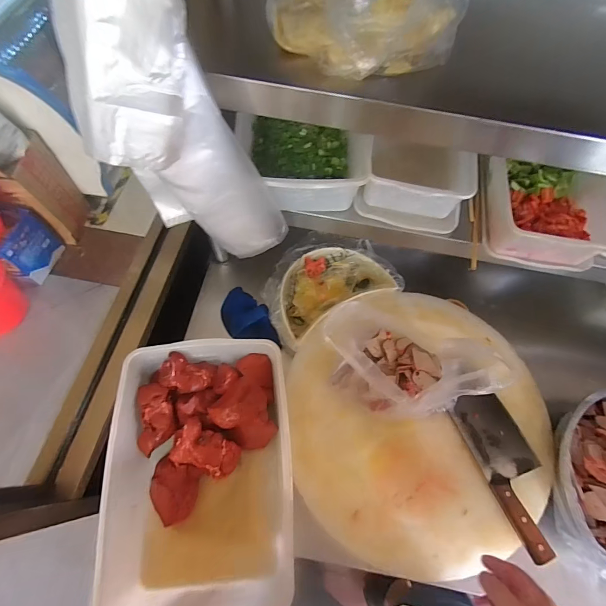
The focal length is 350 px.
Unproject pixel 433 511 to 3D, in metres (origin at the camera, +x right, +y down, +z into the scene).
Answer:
(0.208, 0.334, 0.566)

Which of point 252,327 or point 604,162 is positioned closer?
point 252,327

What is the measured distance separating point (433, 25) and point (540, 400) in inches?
24.03

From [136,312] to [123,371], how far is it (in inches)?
4.27

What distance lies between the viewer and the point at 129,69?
1.075 ft

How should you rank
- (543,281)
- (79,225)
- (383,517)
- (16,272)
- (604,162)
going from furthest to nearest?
(79,225), (16,272), (604,162), (543,281), (383,517)

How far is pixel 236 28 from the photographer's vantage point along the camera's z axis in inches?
23.34

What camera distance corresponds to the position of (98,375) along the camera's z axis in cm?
57.7

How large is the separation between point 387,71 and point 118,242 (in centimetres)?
174.8

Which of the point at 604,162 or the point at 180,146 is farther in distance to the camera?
the point at 604,162

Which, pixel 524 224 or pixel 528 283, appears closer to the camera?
pixel 524 224

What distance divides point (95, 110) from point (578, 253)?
660mm

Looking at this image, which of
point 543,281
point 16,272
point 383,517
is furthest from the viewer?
point 16,272

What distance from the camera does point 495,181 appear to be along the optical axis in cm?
57.6

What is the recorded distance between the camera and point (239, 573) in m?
0.561

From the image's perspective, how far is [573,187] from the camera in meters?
0.604

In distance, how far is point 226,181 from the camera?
0.458m

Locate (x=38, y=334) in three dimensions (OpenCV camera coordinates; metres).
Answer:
(-1.105, 0.130, 1.479)

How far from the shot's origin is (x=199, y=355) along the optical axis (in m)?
0.640

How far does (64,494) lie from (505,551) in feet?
2.177

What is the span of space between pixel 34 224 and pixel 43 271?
7.86 inches

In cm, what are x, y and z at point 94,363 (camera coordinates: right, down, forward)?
(-34.0, 10.0, 57.8)

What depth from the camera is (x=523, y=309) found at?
0.796m
